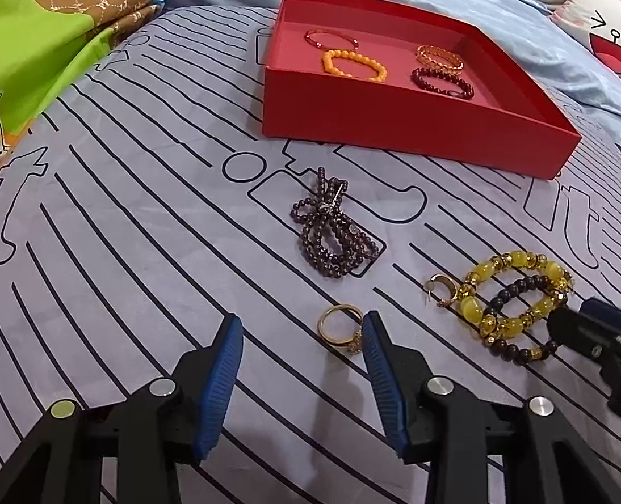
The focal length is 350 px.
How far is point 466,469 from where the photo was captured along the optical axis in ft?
0.17

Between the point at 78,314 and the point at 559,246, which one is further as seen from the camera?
the point at 559,246

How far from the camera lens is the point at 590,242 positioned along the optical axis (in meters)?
0.21

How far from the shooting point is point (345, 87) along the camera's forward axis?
0.590 feet

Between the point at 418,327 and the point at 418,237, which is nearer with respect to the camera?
the point at 418,327

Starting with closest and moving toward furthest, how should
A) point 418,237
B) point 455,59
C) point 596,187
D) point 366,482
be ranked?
point 366,482 → point 418,237 → point 596,187 → point 455,59

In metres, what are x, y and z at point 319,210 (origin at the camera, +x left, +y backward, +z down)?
(-0.004, -0.174, -0.021)

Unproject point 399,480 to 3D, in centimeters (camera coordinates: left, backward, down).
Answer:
(-3.6, -11.5, 9.2)

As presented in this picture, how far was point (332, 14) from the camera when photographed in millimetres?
333

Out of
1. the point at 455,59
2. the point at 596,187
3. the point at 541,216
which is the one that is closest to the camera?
the point at 541,216

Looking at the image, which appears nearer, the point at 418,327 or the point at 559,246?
the point at 418,327

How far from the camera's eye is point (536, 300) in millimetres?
173

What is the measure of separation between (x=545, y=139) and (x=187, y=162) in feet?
0.81

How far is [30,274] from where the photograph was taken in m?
0.13

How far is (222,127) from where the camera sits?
21.3 centimetres

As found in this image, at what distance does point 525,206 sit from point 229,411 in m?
0.23

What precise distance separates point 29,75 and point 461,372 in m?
0.39

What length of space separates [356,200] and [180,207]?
0.315ft

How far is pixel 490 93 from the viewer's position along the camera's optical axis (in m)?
0.31

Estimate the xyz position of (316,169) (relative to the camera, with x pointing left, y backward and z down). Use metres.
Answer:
(-0.004, -0.202, -0.049)

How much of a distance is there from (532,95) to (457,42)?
0.16 metres

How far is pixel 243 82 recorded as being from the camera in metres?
0.25

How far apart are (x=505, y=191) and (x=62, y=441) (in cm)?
26.7
